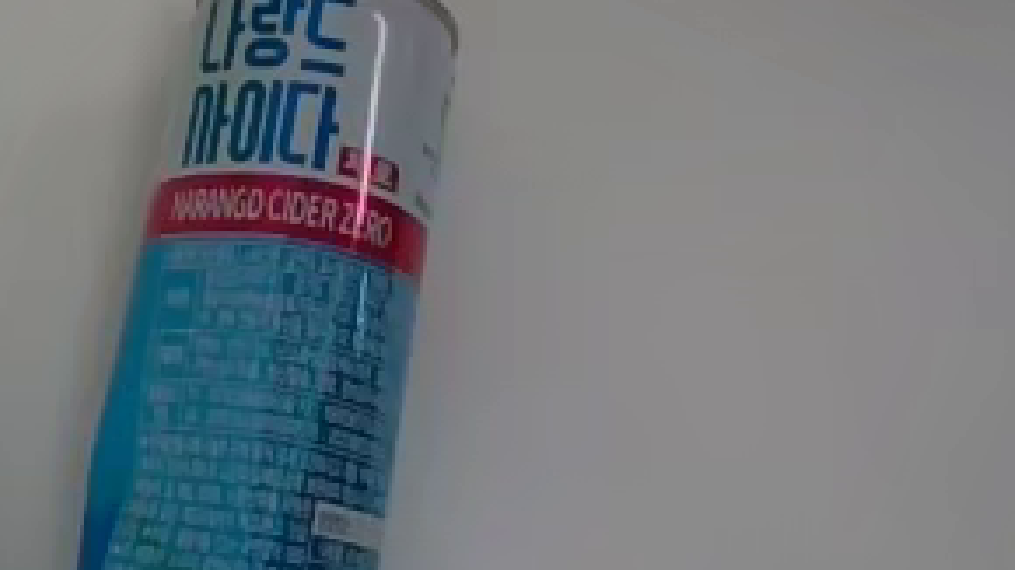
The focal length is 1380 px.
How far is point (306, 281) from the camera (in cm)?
23.2
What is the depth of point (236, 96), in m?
0.24
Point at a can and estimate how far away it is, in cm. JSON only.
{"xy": [250, 424], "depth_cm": 22.7}
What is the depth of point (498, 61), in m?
0.29
